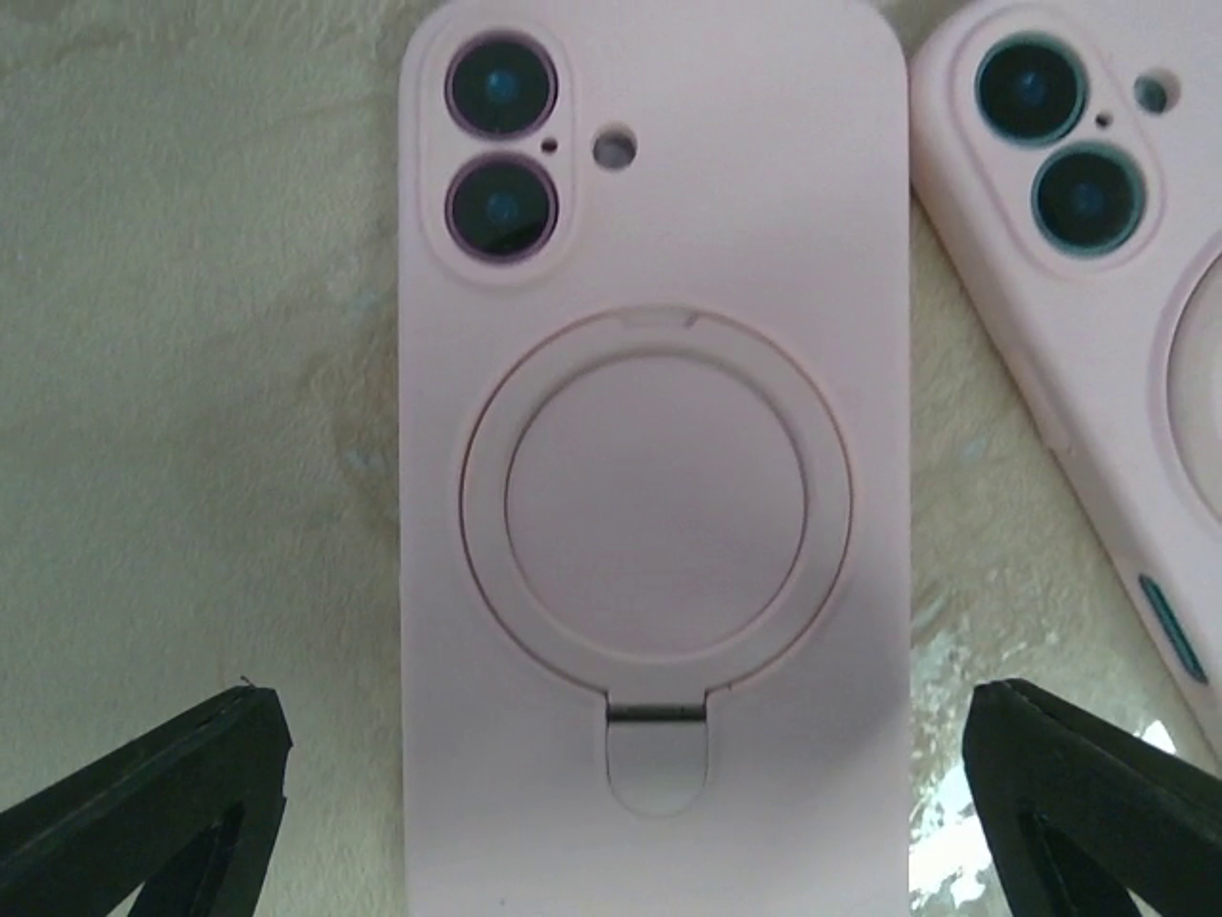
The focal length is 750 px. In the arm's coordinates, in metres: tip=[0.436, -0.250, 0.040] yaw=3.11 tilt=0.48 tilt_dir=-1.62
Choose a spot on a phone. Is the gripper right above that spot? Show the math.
Phone: at (655, 191)
Going straight down, the gripper lands at: (623, 695)
Gap right in the image ≈ 0.007 m
Gap up in the image ≈ 0.073 m
Image right, in the arm's axes = (cos(yaw), sin(yaw)) = (cos(3.11), sin(3.11)) = (-1.000, 0.032)
Image up, in the arm's axes = (-sin(yaw), cos(yaw)) = (-0.032, -1.000)
Move = gap right * image right + gap up * image up = 0.007 * (-1.000, 0.032) + 0.073 * (-0.032, -1.000) = (-0.009, -0.073) m
Target = tip + move = (0.436, -0.250) + (-0.009, -0.073) = (0.427, -0.323) m
Distance to move = sqrt((-0.009)^2 + (-0.073)^2) = 0.074 m
Lined up (within 0.02 m)? 0.074 >= 0.02, so no
